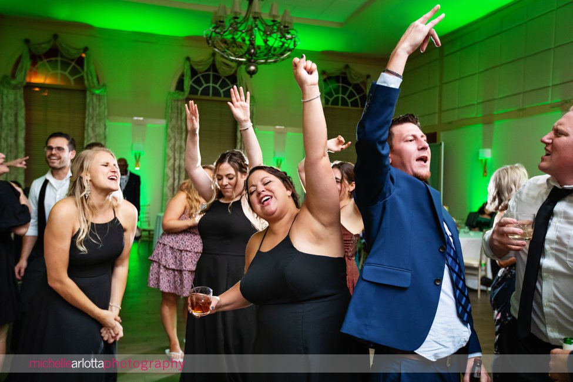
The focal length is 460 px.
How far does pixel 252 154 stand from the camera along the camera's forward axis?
2.68 metres

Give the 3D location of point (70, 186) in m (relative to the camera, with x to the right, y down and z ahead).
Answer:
(-1.08, -0.02, 2.31)

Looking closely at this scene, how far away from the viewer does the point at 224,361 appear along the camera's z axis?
2941mm

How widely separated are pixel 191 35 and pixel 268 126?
2.91m

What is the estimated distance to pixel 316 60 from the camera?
40.4 feet

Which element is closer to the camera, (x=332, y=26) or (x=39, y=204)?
(x=39, y=204)

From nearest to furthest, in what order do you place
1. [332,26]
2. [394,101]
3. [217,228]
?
[394,101]
[217,228]
[332,26]

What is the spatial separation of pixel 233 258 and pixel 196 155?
2.33ft

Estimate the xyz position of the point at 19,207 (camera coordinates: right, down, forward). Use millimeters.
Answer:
(-1764, 107, 3029)

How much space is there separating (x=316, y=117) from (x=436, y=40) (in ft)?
1.58

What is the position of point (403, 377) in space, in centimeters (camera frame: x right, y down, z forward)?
(36, 57, 139)

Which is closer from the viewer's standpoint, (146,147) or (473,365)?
(473,365)

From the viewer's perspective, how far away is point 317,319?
5.16 feet

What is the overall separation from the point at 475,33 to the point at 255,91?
17.5ft

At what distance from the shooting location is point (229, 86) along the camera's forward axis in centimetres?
1173

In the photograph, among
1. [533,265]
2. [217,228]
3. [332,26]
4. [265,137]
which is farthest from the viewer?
[265,137]

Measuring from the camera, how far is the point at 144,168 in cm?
1145

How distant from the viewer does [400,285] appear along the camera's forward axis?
4.54 ft

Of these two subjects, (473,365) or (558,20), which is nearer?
(473,365)

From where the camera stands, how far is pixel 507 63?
886cm

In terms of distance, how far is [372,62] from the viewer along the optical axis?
1277 centimetres

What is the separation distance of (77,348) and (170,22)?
9.33 m

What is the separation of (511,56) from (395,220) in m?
8.73
